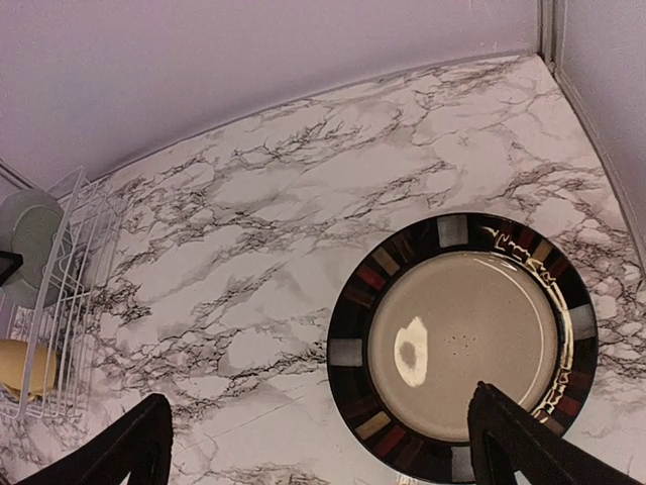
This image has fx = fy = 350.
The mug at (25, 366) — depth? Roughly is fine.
~31 centimetres
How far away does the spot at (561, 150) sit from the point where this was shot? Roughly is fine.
~30 centimetres
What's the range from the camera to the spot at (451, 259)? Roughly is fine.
~29 centimetres
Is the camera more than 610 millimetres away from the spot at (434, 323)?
No
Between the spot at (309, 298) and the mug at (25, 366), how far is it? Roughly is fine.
~37 centimetres
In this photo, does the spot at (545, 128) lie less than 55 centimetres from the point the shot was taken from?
Yes
